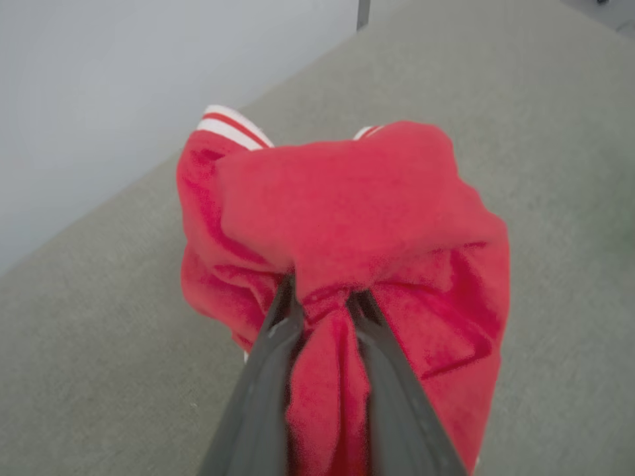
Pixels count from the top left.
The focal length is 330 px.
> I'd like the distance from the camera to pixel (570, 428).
22.0 centimeters
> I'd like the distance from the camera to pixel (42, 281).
27.2 centimeters
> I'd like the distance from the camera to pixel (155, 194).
30.5 centimeters
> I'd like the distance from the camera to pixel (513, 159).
30.3 centimeters
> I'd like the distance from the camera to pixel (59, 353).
24.3 centimeters
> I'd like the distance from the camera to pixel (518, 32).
40.3 centimeters
